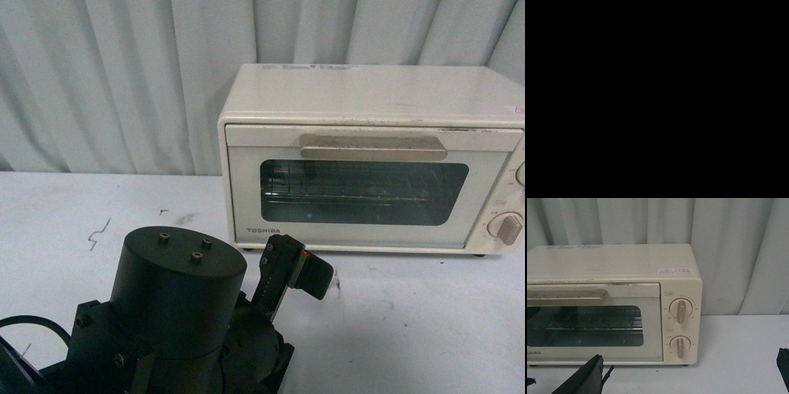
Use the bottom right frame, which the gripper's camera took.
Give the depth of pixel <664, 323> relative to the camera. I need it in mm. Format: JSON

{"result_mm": 356}

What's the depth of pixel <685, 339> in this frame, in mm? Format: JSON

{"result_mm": 372}

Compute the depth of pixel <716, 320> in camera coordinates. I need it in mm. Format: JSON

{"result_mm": 581}

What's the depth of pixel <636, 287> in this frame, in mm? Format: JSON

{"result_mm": 325}

